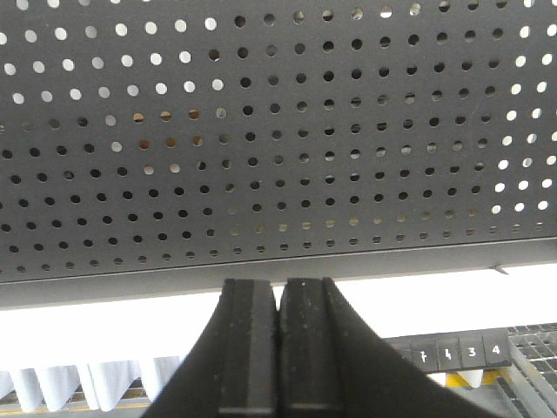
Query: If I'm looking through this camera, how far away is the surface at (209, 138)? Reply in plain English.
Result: Maybe 0.254 m.
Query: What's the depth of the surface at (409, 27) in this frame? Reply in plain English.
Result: Estimated at 0.237 m.
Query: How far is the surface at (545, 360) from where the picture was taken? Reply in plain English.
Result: Estimated at 1.045 m.
